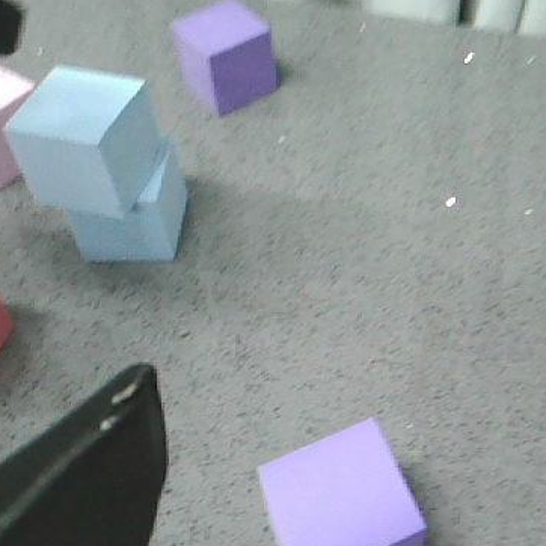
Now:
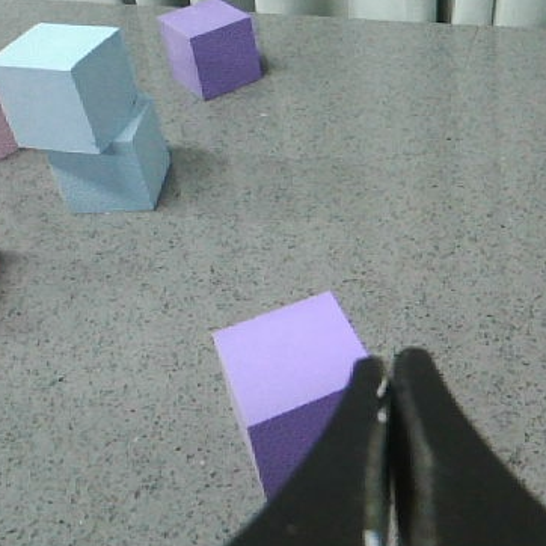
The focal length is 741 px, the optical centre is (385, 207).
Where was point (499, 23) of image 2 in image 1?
[526, 29]
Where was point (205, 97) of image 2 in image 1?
[220, 113]
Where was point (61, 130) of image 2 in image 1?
[82, 196]
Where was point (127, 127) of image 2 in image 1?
[150, 183]
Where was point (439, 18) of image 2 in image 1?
[462, 12]
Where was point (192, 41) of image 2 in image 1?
[210, 60]
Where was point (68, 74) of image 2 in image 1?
[94, 148]
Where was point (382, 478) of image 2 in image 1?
on the gripper
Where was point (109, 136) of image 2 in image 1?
[133, 197]
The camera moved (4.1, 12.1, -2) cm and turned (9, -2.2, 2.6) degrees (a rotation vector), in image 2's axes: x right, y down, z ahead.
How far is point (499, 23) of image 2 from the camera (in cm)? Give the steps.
Same point in image 1: (526, 29)
Lens distortion: small
With the camera's turn undone = (526, 29) rotated by (-9, 2.2, -2.6) degrees = (546, 141)
Parallax in y = 141 - 23 = 118 px
Pixels from centre = 141 - 207 = -66 px
Depth = (focal length × move down - pixels from centre × move ahead) / parallax = (741 × 12.1 - (-66) × (-2)) / 118 = (8966.1 - 132) / 118 = 8834.1 / 118 = 74.9 cm
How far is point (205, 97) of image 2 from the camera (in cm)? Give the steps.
Same point in image 1: (220, 113)
Lens distortion: small
With the camera's turn undone = (220, 113) rotated by (-9, 2.2, -2.6) degrees = (249, 237)
Parallax in y = 237 - 97 = 140 px
Pixels from centre = 237 - 207 = 30 px
Depth = (focal length × move down - pixels from centre × move ahead) / parallax = (741 × 12.1 - 30 × (-2)) / 140 = (8966.1 - (-60)) / 140 = 9026.1 / 140 = 64.5 cm
